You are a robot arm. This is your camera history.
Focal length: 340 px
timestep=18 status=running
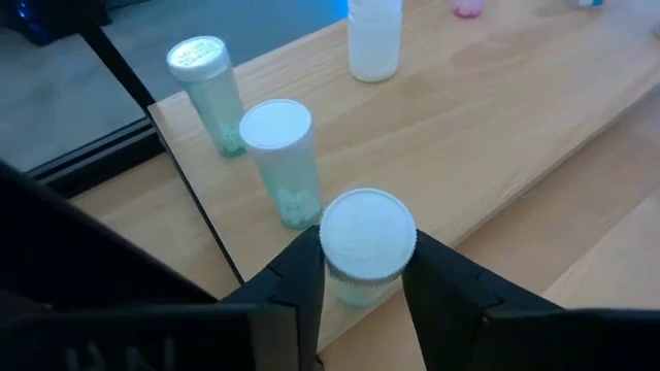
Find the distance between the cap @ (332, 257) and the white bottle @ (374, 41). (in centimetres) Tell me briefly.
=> Close to 16.3cm.
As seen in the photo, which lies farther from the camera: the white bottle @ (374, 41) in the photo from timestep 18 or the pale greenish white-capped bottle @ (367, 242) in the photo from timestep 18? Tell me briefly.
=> Probably the white bottle.
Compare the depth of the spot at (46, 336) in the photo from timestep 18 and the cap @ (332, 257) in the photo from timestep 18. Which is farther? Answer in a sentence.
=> The more distant is the cap @ (332, 257) in the photo from timestep 18.
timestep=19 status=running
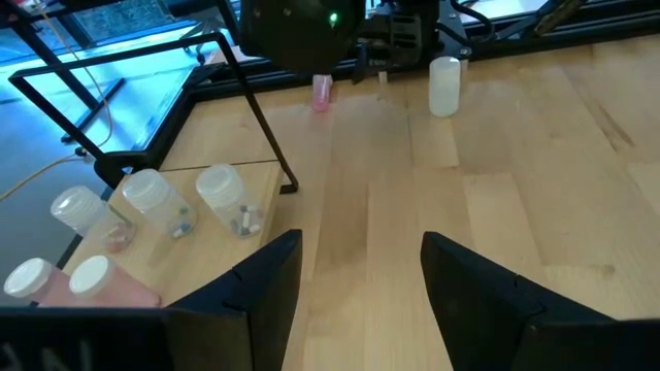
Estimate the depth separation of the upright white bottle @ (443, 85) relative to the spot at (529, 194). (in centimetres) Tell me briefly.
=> Close to 5.9cm.
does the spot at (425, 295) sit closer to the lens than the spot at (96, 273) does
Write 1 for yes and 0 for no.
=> 0
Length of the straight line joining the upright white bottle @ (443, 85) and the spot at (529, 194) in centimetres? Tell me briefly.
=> Close to 14.4cm.
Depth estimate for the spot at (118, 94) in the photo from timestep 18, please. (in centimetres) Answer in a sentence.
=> I'd estimate 174.1cm.
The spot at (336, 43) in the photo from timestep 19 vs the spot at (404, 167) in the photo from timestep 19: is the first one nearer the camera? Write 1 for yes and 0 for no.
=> 1
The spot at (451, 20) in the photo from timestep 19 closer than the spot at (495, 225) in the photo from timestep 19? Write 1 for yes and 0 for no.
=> 0
